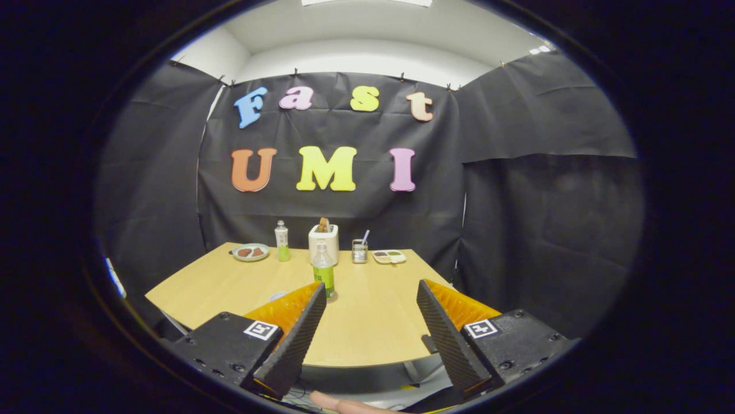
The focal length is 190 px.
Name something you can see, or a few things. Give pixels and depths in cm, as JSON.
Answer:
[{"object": "flat tray", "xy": [389, 256], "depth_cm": 89.3}, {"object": "white toaster", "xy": [323, 240], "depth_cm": 75.1}, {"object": "straw", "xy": [366, 236], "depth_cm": 92.2}, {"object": "wooden table", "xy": [373, 328], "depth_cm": 38.9}, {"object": "green label", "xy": [323, 271], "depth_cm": 51.5}]

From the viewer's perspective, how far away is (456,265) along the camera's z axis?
116.8 centimetres

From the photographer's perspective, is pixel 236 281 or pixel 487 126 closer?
pixel 236 281

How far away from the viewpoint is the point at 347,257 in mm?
914

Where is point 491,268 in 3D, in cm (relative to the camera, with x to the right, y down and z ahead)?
(69.2, 38.8, 86.6)

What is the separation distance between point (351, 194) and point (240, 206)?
71.4cm

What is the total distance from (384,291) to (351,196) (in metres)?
0.653

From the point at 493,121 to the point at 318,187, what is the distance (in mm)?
1122

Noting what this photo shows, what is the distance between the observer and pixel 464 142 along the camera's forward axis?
1.031 meters

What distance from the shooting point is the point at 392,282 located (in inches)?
25.95

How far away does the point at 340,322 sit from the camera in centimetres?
40.6

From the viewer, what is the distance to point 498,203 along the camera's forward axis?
838 mm

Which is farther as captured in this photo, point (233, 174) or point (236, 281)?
point (233, 174)

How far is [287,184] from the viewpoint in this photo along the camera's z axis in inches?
39.23

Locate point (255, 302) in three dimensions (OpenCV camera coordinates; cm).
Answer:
(-37.0, 32.9, 42.1)

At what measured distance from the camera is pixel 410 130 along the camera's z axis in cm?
107.2

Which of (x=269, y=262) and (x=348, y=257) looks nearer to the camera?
(x=269, y=262)

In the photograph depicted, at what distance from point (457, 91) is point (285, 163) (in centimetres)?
136.2
